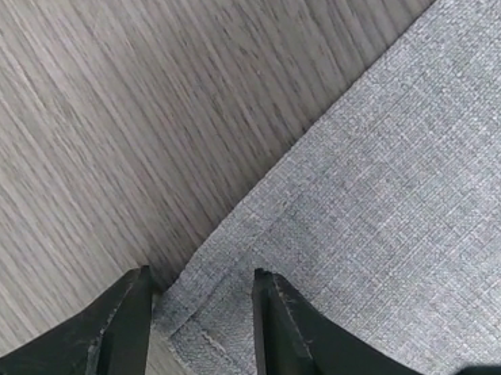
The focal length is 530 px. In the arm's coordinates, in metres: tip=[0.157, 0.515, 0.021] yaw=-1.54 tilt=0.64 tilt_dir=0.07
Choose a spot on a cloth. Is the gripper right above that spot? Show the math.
Cloth: at (456, 214)
Where the gripper would land: (203, 283)
Error right in the picture ≈ 0.069 m
Error up in the picture ≈ 0.021 m
Picture right, in the arm's axes = (cos(yaw), sin(yaw)) = (cos(-1.54), sin(-1.54)) = (0.031, -1.000)
Picture up, in the arm's axes = (-sin(yaw), cos(yaw)) = (1.000, 0.031)
Move = error right × picture right + error up × picture up = 0.069 × (0.031, -1.000) + 0.021 × (1.000, 0.031) = (0.023, -0.068) m
New position = tip + move = (0.157, 0.515) + (0.023, -0.068) = (0.180, 0.447) m
Distance to move = √(0.023² + (-0.068)²) = 0.072 m
Lined up (within 0.02 m)? 0.072 ≥ 0.02, so no
